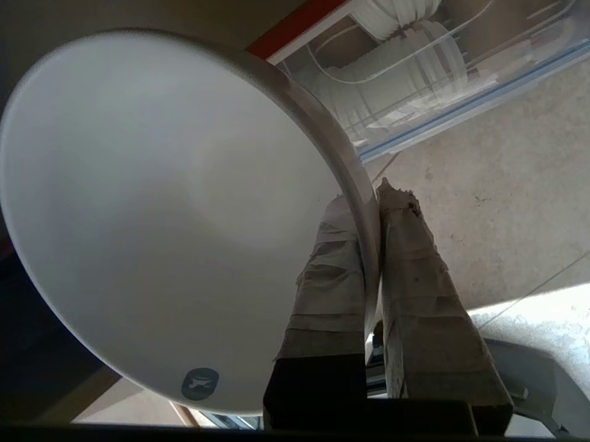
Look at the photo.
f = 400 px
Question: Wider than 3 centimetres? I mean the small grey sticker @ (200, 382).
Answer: nope

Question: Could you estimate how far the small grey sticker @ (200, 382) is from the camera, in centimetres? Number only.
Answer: 14.2

